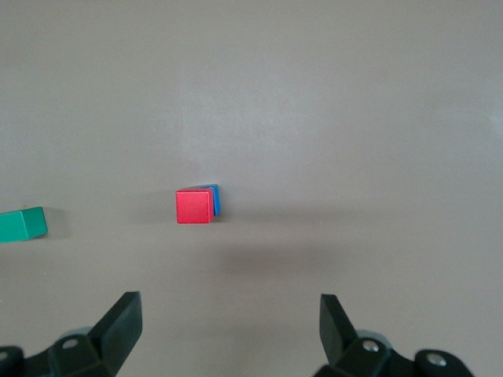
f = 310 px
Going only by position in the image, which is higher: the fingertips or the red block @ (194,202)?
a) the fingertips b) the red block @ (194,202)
b
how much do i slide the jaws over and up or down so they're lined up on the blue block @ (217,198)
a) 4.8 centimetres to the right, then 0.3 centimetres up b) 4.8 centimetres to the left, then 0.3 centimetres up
b
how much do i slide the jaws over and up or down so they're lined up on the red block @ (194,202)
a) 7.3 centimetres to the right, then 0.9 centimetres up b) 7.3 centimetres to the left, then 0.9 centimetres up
b
